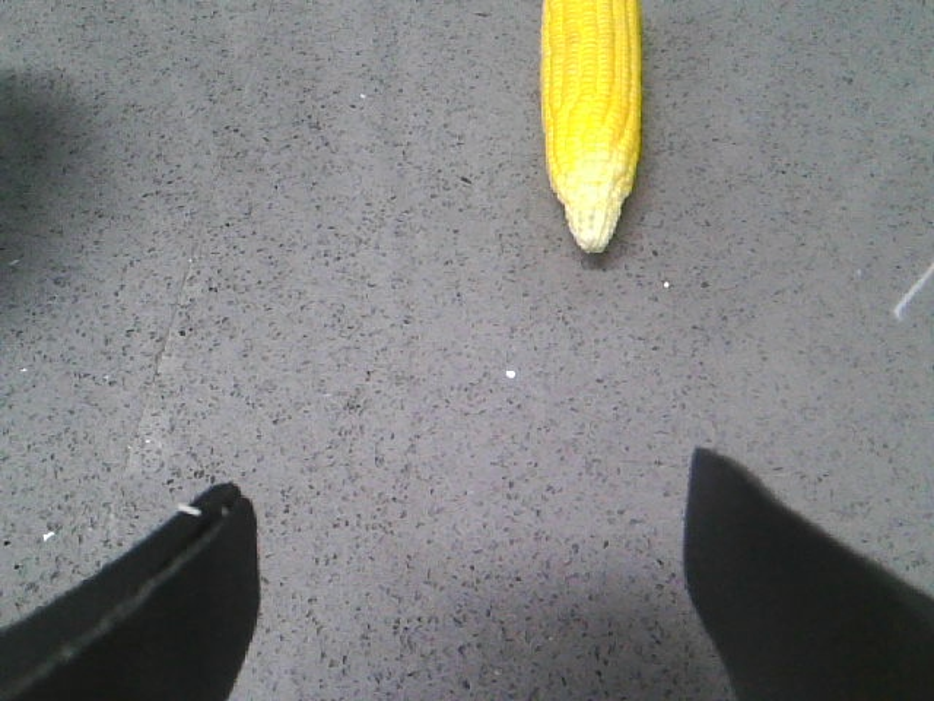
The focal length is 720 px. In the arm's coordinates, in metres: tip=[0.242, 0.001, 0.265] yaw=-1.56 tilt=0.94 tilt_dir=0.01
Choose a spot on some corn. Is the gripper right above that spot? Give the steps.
Corn: pixel (591, 47)
Going straight down, the gripper lands at: (479, 676)
Gap right in the picture ≈ 0.059 m
Gap up in the picture ≈ 0.264 m
Picture right, in the arm's axes = (cos(yaw), sin(yaw)) = (cos(-1.56), sin(-1.56)) = (0.011, -1.000)
Picture up, in the arm's axes = (-sin(yaw), cos(yaw)) = (1.000, 0.011)
Move = gap right × picture right + gap up × picture up = 0.059 × (0.011, -1.000) + 0.264 × (1.000, 0.011) = (0.265, -0.056) m
New position = tip + move = (0.242, 0.001) + (0.265, -0.056) = (0.507, -0.055) m
Length of the move = √(0.265² + (-0.056)²) = 0.271 m
Lined up (within 0.02 m)? 0.271 ≥ 0.02, so no
